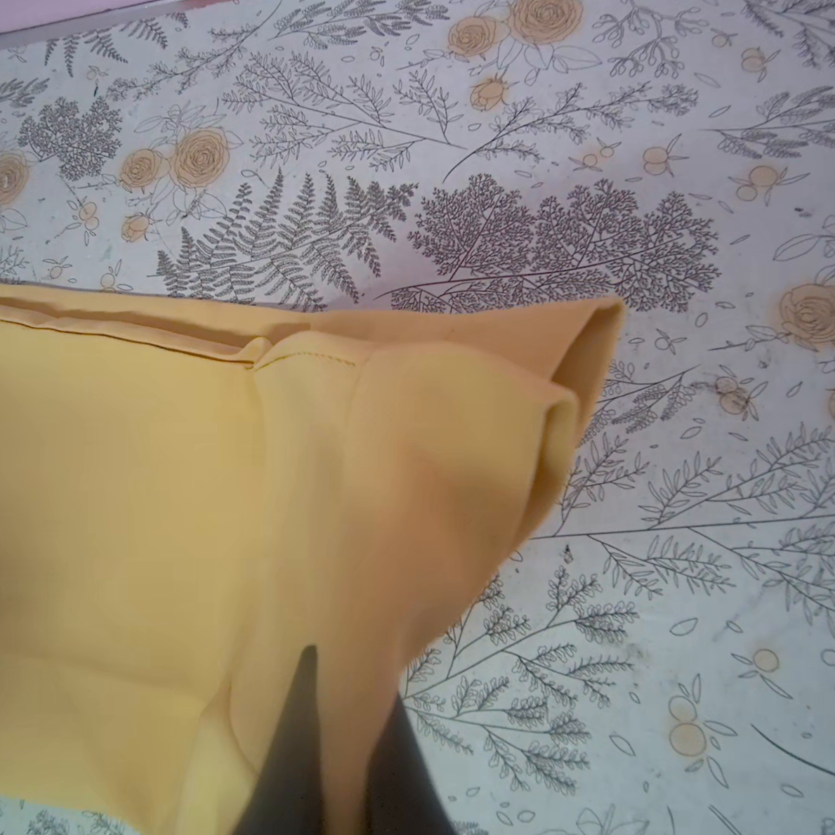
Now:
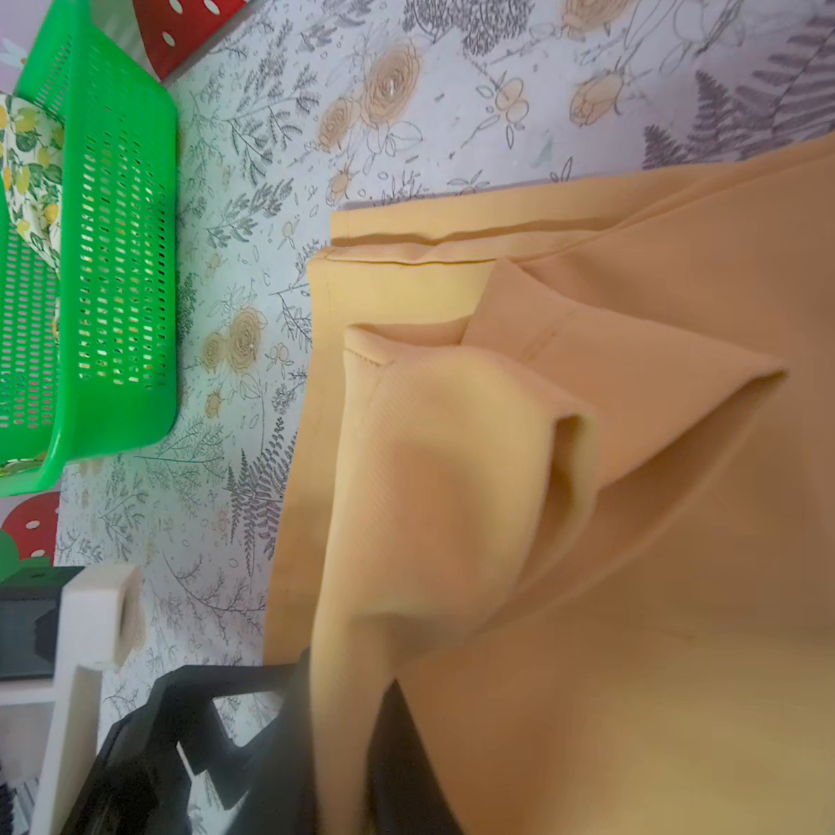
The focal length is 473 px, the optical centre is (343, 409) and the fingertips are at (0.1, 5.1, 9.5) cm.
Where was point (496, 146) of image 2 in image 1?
[77, 242]
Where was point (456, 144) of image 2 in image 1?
[51, 234]
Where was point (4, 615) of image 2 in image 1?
out of view
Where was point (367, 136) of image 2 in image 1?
out of view
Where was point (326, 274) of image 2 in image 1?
out of view
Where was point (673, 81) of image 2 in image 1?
[171, 230]
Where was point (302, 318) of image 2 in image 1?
out of view
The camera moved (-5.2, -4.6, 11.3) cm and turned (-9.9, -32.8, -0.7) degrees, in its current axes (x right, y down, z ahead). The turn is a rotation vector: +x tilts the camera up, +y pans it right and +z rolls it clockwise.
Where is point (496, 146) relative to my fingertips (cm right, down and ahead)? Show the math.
Same point in image 1: (77, 242)
Lens distortion: small
With the camera's turn undone = (77, 242) rotated by (9.9, 32.8, 0.7) degrees = (367, 170)
Parallax in x = 367 - 496 = -129 px
Pixels from centre = 367 - 343 = 24 px
Depth = (focal length * move right - pixels from centre * move ahead) / parallax = (473 * (-5.2) - 24 * 11.3) / (-129) = (-2459.6 - 271.2) / (-129) = -2730.8 / (-129) = 21.2 cm
Right of the camera ≈ 6.8 cm
Down from the camera ≈ -11.0 cm
Offset = (right, down, depth) - fingertips = (6.8, -11.0, 21.2) - (0.1, 5.1, 9.5) = (6.7, -16.1, 11.7) cm
Between the fingers? no
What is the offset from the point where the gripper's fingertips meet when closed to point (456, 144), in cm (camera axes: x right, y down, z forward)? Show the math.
Same point in image 1: (51, 234)
Lens distortion: small
With the camera's turn undone = (51, 234) rotated by (9.9, 32.8, 0.7) degrees = (346, 167)
Parallax in x = 346 - 456 = -110 px
Pixels from centre = 346 - 343 = 3 px
Depth = (focal length * move right - pixels from centre * move ahead) / parallax = (473 * (-5.2) - 3 * 11.3) / (-110) = (-2459.6 - 33.9) / (-110) = -2493.5 / (-110) = 22.7 cm
Right of the camera ≈ 5.4 cm
Down from the camera ≈ -11.9 cm
Offset = (right, down, depth) - fingertips = (5.4, -11.9, 22.7) - (0.1, 5.1, 9.5) = (5.3, -17.0, 13.2) cm
Between the fingers? no
